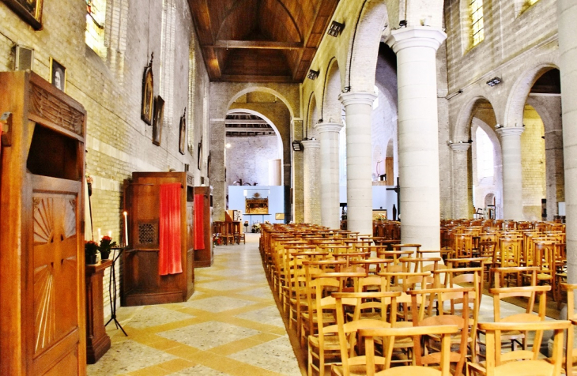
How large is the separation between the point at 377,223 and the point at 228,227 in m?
6.18

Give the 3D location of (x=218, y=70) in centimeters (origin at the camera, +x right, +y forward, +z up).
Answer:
(-316, 1797, 530)

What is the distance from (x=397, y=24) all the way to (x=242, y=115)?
960 inches

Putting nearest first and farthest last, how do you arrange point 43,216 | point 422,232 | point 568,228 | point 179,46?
point 43,216, point 568,228, point 422,232, point 179,46

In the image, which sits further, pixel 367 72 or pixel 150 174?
pixel 367 72

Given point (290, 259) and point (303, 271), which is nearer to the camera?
point (303, 271)

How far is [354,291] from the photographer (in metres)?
3.29

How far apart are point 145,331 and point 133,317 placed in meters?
0.68

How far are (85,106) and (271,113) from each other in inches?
732

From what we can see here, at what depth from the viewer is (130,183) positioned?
596 centimetres

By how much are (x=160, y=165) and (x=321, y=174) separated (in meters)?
7.45

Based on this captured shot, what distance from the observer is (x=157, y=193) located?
19.6ft

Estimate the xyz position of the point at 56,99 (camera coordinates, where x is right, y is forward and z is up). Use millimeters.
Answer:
(-1299, 2229, 494)

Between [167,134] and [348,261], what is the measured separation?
6.68m

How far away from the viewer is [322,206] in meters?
14.9

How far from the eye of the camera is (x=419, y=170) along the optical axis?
6.65m

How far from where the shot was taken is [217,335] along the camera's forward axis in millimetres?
4258

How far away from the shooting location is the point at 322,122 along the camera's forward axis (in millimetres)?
14750

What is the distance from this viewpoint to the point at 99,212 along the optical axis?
5.03 m

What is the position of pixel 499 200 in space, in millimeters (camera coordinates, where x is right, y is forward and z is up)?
(10559, 19875, -612)

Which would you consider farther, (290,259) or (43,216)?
(290,259)

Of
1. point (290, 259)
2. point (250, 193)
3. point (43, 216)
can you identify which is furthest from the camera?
point (250, 193)

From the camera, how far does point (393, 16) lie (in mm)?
7406
